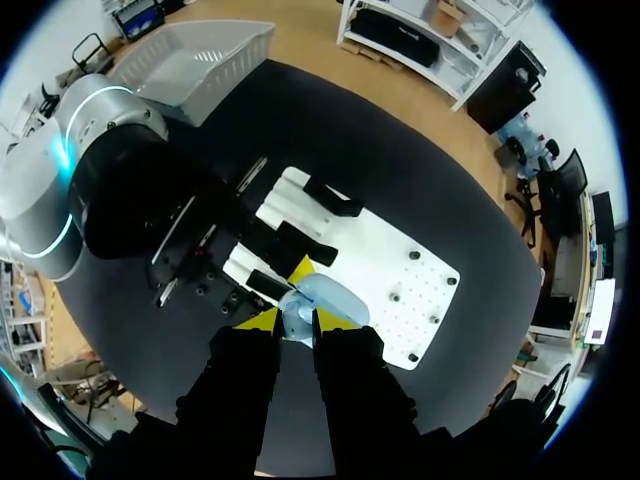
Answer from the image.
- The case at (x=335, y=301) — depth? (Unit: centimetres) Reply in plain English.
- The case at (x=335, y=301) is at a depth of 11.3 centimetres.
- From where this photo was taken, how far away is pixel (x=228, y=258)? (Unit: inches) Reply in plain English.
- Seen from the camera, pixel (x=228, y=258) lies at a depth of 9.5 inches.
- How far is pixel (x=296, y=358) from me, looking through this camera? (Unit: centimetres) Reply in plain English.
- Pixel (x=296, y=358) appears at a camera distance of 23.1 centimetres.
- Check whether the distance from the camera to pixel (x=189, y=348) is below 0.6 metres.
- yes
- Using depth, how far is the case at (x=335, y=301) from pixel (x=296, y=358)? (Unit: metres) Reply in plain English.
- Measured in 3D, the distance from the case at (x=335, y=301) to pixel (x=296, y=358) is 0.169 metres.
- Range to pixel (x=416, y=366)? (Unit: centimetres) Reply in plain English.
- Relative to the camera, pixel (x=416, y=366) sits at a depth of 23.4 centimetres.
